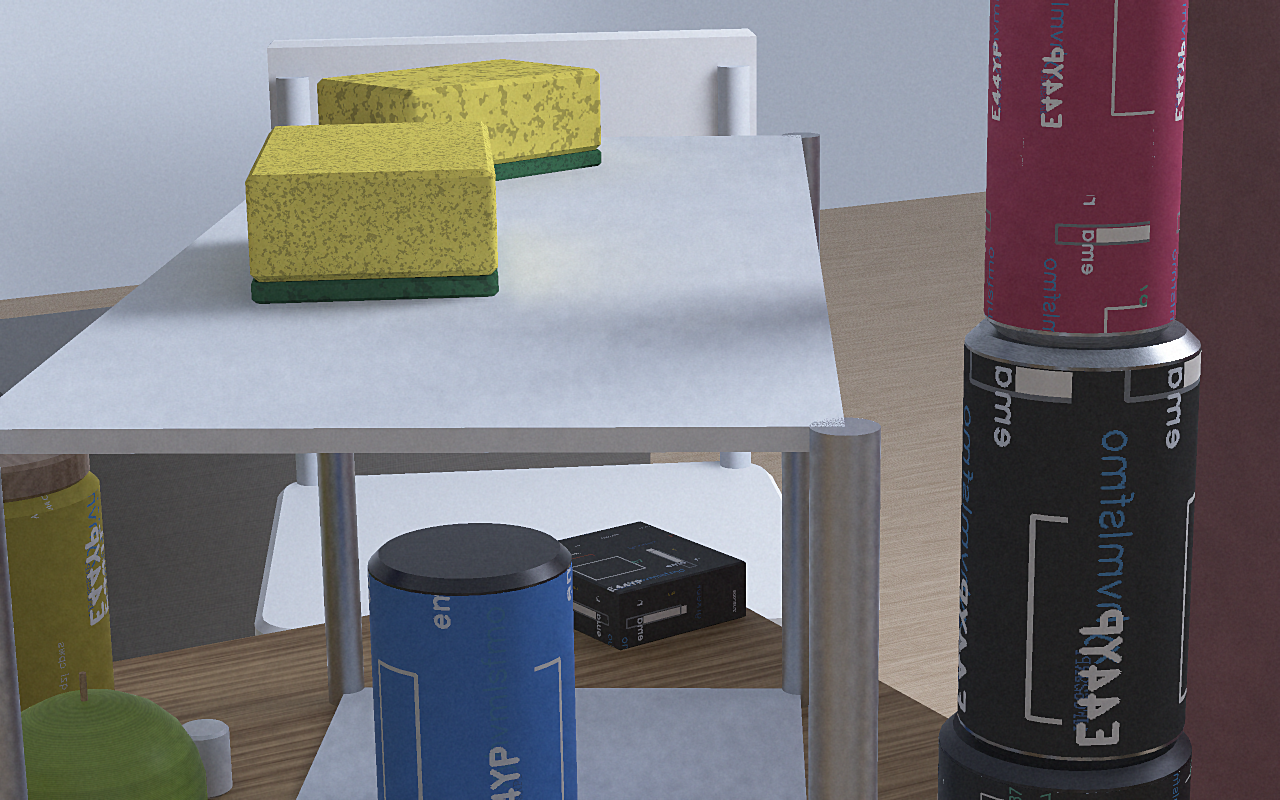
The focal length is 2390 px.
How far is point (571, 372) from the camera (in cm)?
57.8
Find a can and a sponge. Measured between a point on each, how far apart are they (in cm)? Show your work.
Can: at (1077, 546), depth ≈ 65.9 cm
Sponge: at (373, 213), depth ≈ 65.7 cm
Gap across the image ≈ 21.4 cm
Depth gap = 65.9 − 65.7 = 0.2 cm
Total distance = √(gap across the image² + depth gap²) = √(21.4² + 0.2²) = 21.4 cm
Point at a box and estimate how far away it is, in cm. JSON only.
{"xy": [650, 585], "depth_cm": 109.9}
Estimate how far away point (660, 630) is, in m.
1.108
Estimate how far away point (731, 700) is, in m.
1.018
